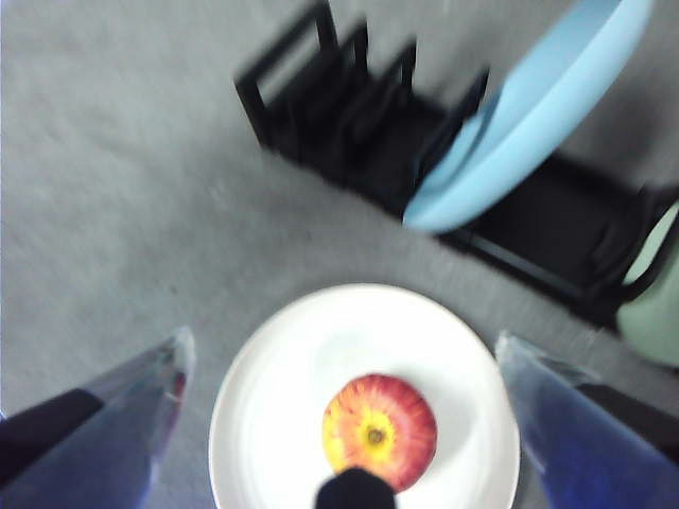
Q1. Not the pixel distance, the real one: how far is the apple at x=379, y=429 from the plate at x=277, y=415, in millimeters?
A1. approx. 95 mm

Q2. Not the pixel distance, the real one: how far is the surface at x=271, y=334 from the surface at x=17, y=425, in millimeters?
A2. approx. 288 mm

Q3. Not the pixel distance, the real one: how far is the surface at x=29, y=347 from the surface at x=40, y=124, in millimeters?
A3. approx. 254 mm

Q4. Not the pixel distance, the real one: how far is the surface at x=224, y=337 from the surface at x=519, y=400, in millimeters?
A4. approx. 308 mm

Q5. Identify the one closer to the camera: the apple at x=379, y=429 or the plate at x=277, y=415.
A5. the apple

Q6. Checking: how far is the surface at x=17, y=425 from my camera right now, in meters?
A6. approx. 0.063 m

